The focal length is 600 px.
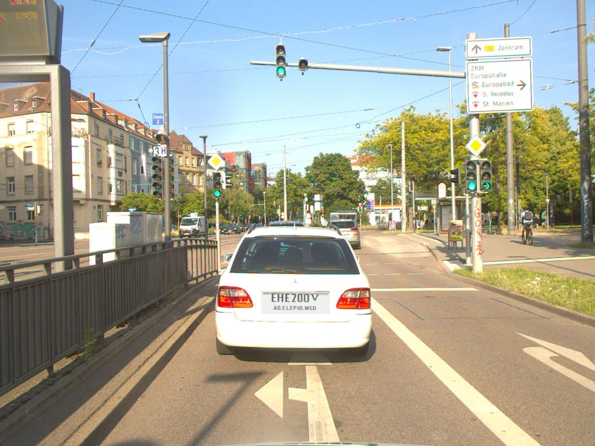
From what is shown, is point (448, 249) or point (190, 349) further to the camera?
point (448, 249)

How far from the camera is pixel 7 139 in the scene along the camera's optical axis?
7285 cm

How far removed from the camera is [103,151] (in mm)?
77226

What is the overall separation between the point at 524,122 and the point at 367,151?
989 inches

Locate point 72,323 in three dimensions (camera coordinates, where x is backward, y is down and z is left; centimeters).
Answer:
(-558, 89, 208)

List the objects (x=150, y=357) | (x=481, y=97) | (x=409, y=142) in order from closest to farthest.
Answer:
(x=150, y=357) → (x=481, y=97) → (x=409, y=142)

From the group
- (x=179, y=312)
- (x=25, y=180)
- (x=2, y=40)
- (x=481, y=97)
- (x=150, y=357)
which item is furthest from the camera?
(x=25, y=180)

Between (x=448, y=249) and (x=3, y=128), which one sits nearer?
(x=448, y=249)

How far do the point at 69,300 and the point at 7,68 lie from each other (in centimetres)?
216

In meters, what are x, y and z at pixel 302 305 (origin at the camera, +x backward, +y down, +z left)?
(-5.98, 0.78, -0.05)

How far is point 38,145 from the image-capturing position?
70581 millimetres

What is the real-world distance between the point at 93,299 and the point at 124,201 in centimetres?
7394

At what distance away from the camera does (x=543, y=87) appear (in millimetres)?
27879

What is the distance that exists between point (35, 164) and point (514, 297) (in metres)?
69.0

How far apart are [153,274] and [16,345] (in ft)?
15.3

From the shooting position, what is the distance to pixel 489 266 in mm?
18496

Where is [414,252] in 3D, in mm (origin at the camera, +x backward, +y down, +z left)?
(-27621, 1273, -5367)

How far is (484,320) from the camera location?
9441 mm

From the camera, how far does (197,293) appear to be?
1181 cm

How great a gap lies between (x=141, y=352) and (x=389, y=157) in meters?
61.0

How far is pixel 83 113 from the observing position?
73.1 meters

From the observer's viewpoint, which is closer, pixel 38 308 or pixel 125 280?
pixel 38 308

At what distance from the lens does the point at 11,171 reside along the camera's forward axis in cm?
7277
